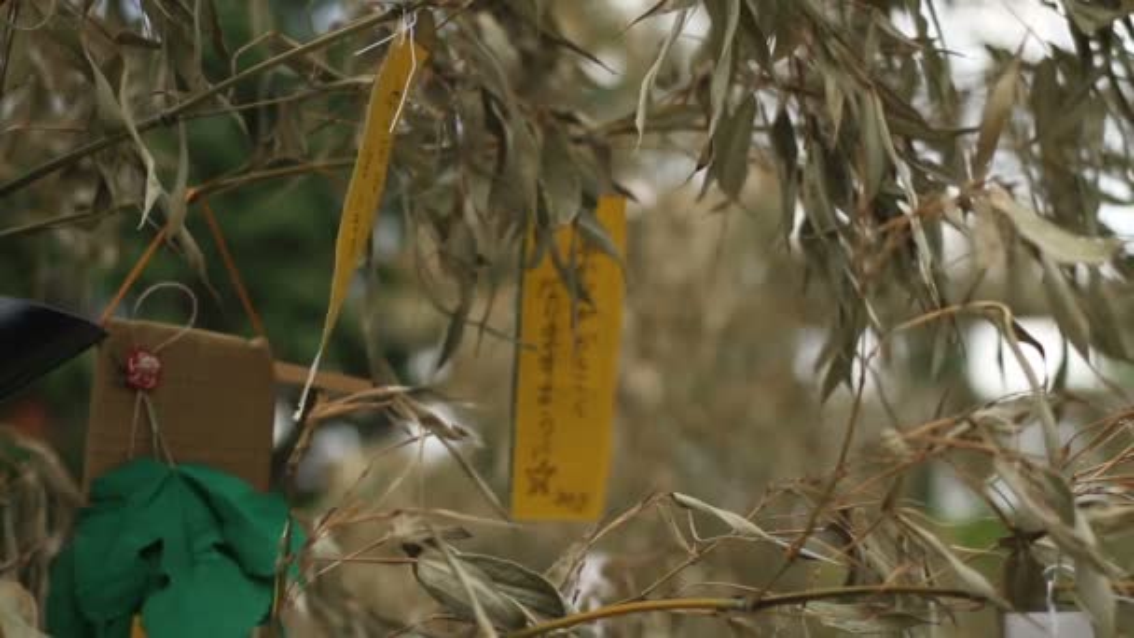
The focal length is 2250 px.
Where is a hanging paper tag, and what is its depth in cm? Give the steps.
Pixel: (368, 180)
Opposite edges: (301, 411), (409, 38)
Span in pixels = √((409 - 301)² + (411 - 38)²) = 388 px
Actual span ≈ 17.1 cm
Distance = focal length × actual span / span in pixels = 2250 × 17.1 / 388 = 99.2 cm
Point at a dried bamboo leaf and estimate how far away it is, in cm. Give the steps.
Pixel: (127, 122)
Opposite edges: (84, 51), (148, 219)
Span in pixels = √((148 - 84)² + (219 - 51)²) = 180 px
Actual span ≈ 8.0 cm
Distance = focal length × actual span / span in pixels = 2250 × 8.0 / 180 = 100.0 cm
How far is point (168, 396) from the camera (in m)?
1.14
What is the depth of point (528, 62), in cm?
137.2
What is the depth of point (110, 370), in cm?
111.7
